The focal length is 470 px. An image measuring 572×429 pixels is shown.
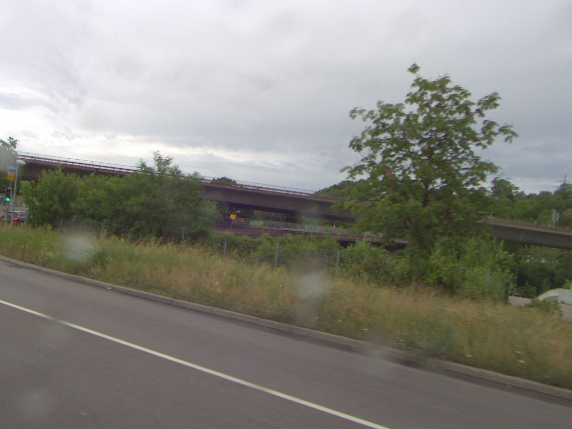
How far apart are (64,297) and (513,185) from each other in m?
10.2

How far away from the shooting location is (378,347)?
8232 millimetres

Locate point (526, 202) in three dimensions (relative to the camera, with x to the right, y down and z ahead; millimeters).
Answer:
(4834, -208, 10327)

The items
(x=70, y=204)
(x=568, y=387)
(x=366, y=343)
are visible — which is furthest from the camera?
(x=70, y=204)

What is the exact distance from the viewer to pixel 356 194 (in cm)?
1316

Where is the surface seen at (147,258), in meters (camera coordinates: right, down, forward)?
(-3.98, 1.19, 13.04)

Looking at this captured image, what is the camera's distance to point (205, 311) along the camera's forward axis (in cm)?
984

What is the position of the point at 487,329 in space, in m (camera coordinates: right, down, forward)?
(3.59, 2.01, 8.95)

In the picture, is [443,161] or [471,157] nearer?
[471,157]

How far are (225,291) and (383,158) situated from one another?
5389 millimetres

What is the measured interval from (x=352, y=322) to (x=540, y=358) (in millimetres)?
3018

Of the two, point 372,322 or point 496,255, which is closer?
point 372,322

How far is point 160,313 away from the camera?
28.8 ft

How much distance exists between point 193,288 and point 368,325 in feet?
13.7

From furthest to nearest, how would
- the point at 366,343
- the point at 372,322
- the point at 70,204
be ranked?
the point at 70,204 > the point at 372,322 > the point at 366,343

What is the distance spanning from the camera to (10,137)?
68998 mm

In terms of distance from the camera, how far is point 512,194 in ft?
37.1

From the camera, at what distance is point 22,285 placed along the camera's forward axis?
955 cm

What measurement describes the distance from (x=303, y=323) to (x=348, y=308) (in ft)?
3.85

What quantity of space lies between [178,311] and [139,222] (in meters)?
14.3

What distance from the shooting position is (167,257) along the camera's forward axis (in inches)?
521

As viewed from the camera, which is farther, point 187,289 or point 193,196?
point 193,196

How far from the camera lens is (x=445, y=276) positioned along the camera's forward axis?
16424 mm
